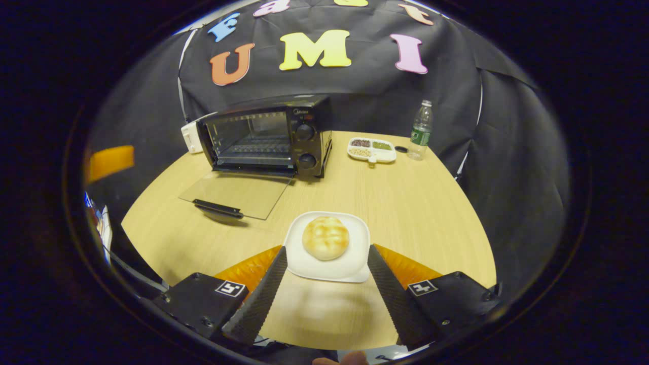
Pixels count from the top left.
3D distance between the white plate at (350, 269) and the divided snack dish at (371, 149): 0.40 m
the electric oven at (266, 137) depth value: 0.53 m
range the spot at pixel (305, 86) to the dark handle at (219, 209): 0.70 m
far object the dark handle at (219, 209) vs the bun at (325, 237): The dark handle
